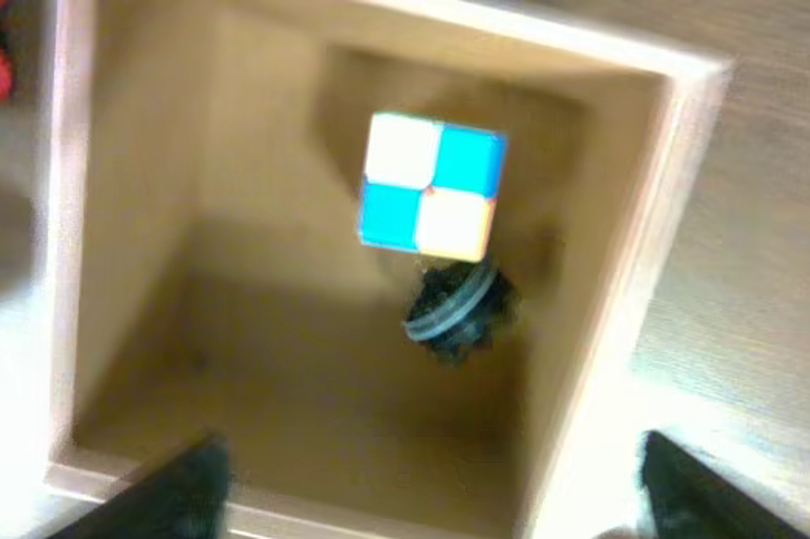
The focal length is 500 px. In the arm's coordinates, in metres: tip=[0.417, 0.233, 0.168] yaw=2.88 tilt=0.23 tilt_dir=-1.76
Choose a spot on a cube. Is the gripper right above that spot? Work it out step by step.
Cube: pixel (432, 184)
Where the gripper would land: (427, 292)
Gap right in the image: about 0.001 m
Gap up in the image: about 0.049 m
Image right, in the arm's axes = (cos(yaw), sin(yaw)) = (cos(2.88), sin(2.88)) = (-0.966, 0.259)
Image up, in the arm's axes = (-sin(yaw), cos(yaw)) = (-0.259, -0.966)
Move = gap right * image right + gap up * image up = 0.001 * (-0.966, 0.259) + 0.049 * (-0.259, -0.966) = (-0.014, -0.047) m
Target = tip + move = (0.417, 0.233) + (-0.014, -0.047) = (0.403, 0.186) m
Distance to move = sqrt((-0.014)^2 + (-0.047)^2) = 0.049 m
Lined up (within 0.02 m)? 0.049 >= 0.02, so no
